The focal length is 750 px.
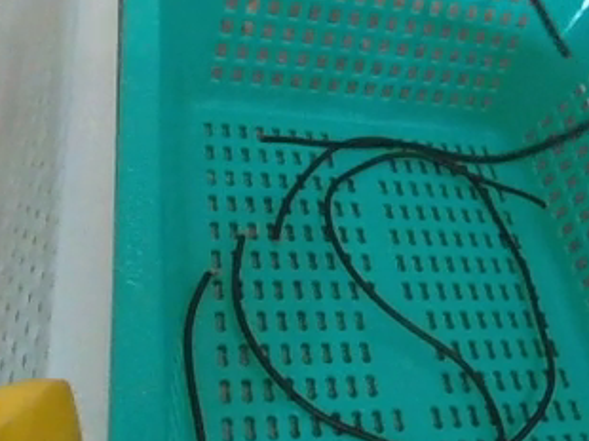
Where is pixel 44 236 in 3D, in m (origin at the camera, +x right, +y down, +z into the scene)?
(-0.075, 0.004, 0.233)

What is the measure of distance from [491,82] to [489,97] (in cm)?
1.1

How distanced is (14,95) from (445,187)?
0.221m

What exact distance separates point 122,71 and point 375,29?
0.552 feet

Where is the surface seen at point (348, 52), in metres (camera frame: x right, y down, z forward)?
(0.029, -0.088, 0.386)

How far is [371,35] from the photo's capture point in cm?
38.1

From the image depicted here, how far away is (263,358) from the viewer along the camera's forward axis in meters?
0.311

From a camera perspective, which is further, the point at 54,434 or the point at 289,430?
the point at 289,430

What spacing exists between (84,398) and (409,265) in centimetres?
20.6

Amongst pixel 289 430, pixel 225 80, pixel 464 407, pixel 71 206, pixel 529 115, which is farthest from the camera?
pixel 529 115

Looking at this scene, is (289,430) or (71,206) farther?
(289,430)

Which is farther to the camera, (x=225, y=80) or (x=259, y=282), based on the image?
(x=225, y=80)

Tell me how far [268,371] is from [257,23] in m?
0.167

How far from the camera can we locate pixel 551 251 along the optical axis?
1.282 ft

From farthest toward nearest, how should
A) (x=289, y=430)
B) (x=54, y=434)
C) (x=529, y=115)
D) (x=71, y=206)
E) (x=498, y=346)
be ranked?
(x=529, y=115) > (x=498, y=346) > (x=289, y=430) > (x=71, y=206) > (x=54, y=434)

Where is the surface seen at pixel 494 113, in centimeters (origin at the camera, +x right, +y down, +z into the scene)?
(11.8, -6.3, 42.9)

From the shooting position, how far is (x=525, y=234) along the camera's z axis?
1.306 ft

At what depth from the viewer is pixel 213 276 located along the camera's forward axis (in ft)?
1.094

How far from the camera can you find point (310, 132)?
1.308 feet

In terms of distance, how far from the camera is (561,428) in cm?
33.9

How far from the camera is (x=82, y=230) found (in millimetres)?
216

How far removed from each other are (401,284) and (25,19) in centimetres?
21.6

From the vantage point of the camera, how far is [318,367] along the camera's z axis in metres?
0.323
